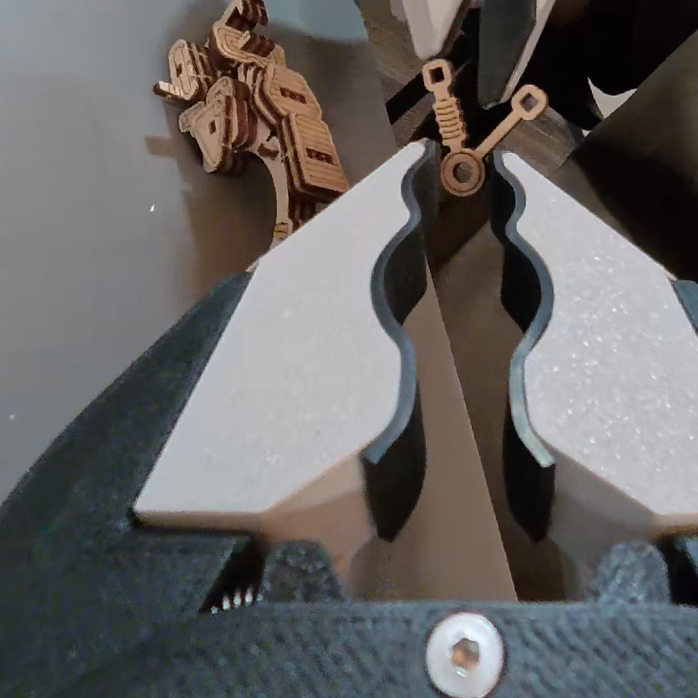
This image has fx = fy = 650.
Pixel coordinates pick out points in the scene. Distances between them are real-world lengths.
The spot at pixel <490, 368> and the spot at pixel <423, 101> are 9 in apart.
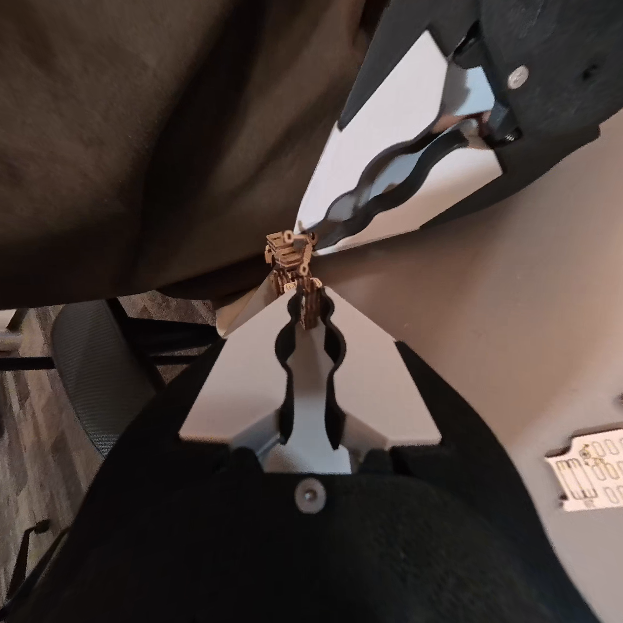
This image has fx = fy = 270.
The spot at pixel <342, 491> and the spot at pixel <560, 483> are 6 in apart.
